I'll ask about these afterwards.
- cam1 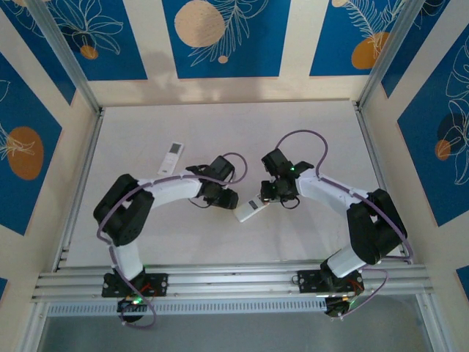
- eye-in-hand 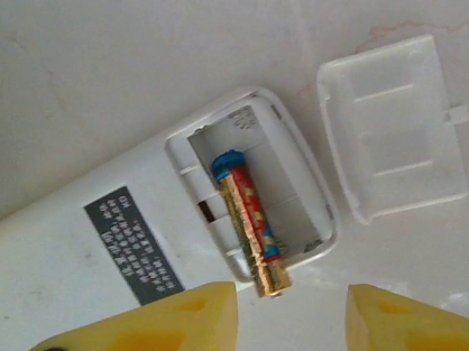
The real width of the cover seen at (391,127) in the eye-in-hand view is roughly four centimetres.
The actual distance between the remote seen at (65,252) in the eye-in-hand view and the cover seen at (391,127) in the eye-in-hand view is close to eleven centimetres.
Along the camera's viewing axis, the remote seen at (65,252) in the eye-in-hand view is fourteen centimetres out.
